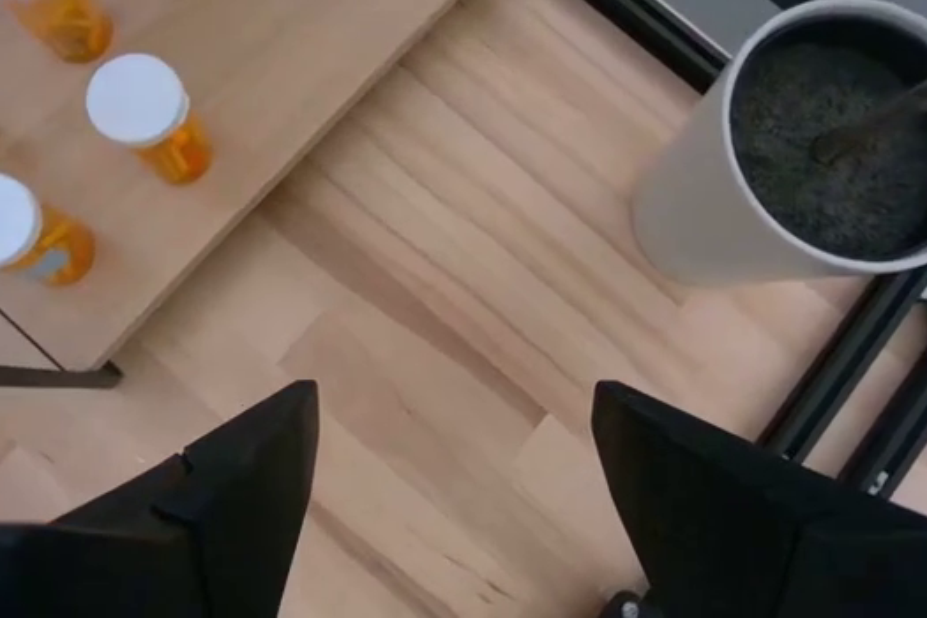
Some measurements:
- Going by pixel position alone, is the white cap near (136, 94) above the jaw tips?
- Yes.
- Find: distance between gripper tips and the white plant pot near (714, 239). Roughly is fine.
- Roughly 25 centimeters.
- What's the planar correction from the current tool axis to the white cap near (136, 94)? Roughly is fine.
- 14 centimeters left and 5 centimeters up in the gripper frame.
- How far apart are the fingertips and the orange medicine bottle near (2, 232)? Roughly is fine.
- Looks like 25 centimeters.
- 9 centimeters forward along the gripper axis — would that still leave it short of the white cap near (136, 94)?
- Yes.
